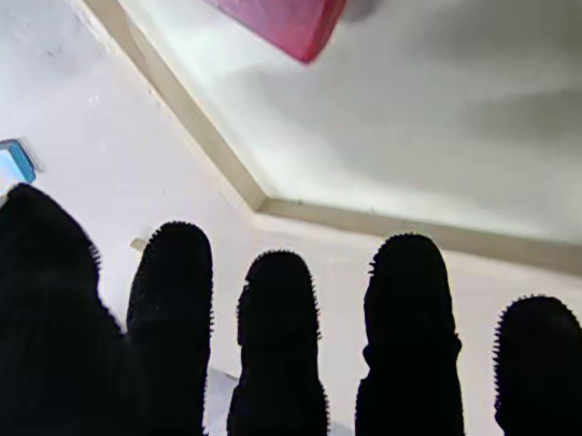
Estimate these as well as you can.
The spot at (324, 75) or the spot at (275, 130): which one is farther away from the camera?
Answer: spot at (275, 130)
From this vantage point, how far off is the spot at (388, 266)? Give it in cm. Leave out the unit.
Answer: 12.5
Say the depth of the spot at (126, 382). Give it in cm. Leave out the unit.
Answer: 6.3
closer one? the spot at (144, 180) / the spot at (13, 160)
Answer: spot at (144, 180)
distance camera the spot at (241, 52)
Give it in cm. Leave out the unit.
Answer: 16.3
